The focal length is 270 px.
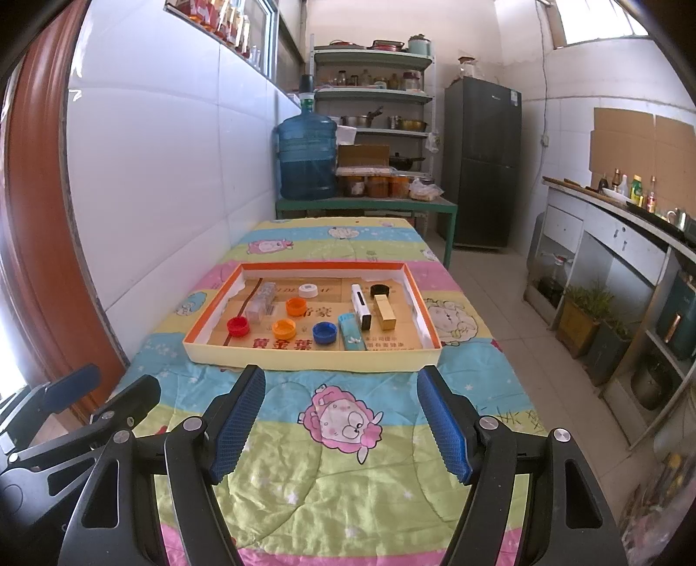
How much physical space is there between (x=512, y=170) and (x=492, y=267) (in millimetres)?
871

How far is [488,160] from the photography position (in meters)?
1.697

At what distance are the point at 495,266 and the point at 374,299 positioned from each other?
1853 millimetres

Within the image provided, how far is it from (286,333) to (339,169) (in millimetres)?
1018

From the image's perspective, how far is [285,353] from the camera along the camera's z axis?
274 mm

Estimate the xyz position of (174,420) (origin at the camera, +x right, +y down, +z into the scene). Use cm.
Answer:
(-17.4, 12.6, 21.7)

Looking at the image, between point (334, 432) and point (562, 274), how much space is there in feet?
5.144

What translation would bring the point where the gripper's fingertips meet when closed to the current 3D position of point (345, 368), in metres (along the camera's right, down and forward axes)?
(0.002, 0.040, 0.156)

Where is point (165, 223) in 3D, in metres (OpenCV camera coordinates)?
(-0.306, -0.128, 0.376)

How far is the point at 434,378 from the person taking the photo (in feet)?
0.320

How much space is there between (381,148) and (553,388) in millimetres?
1331

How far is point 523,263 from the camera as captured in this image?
1.899 meters

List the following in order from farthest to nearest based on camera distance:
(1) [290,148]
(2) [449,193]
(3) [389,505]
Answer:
(2) [449,193]
(1) [290,148]
(3) [389,505]

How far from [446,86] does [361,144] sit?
150.5cm

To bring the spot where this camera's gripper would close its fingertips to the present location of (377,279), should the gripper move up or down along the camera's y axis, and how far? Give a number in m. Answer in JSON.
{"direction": "up", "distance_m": 0.070}

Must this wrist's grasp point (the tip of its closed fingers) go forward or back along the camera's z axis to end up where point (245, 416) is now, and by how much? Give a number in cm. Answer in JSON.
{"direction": "back", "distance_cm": 4.1}

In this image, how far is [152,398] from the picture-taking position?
114 mm

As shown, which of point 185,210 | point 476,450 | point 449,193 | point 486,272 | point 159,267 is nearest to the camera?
point 476,450

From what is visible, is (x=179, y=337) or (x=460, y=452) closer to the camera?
(x=460, y=452)

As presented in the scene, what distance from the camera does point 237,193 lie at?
0.691m

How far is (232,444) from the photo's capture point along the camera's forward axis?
73 millimetres

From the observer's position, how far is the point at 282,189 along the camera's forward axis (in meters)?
1.142

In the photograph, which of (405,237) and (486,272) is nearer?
(405,237)

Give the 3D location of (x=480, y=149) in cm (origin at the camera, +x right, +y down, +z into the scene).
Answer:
(106.4, -115.6, 165.4)

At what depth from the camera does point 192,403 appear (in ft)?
0.786

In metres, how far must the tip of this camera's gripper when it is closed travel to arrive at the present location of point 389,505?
0.133
